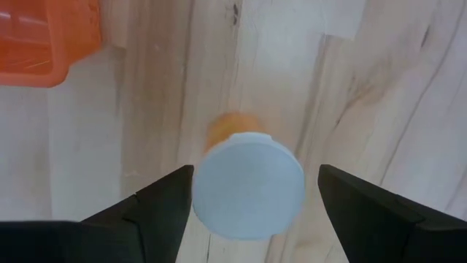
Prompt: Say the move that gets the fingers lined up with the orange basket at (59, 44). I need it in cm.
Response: 7.0 cm to the left and 5.6 cm up.

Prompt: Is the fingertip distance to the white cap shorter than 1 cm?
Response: Nope.

